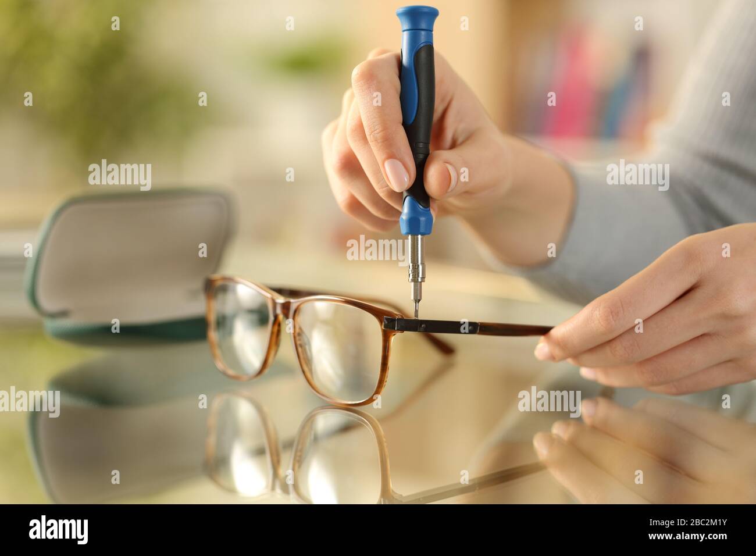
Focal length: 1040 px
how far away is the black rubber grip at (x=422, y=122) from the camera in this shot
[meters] Estimated at 0.393 m.
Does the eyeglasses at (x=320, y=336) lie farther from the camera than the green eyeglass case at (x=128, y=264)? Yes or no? No.
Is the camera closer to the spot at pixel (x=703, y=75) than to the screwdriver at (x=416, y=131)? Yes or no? No.
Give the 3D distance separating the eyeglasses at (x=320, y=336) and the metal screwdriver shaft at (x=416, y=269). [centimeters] Around 6.9 cm.
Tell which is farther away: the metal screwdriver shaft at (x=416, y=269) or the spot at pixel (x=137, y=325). The spot at pixel (x=137, y=325), by depth.
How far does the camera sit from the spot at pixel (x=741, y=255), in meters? Close to 0.398 m.
